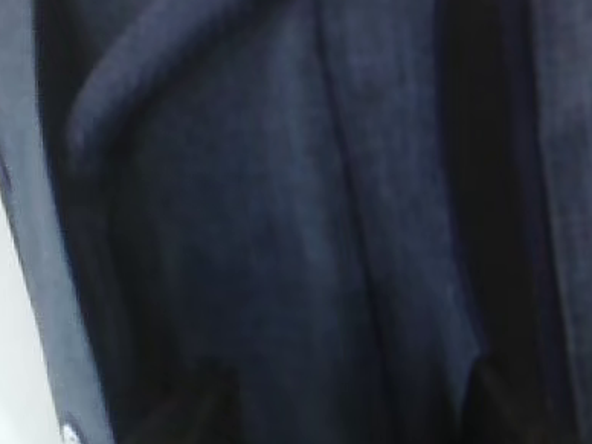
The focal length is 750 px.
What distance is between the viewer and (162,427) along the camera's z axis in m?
0.095

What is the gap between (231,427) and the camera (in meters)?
0.106

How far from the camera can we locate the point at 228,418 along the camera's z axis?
105 millimetres

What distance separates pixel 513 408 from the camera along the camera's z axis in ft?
0.317

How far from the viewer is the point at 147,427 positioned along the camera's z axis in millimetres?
95

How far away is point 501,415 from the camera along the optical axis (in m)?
0.095
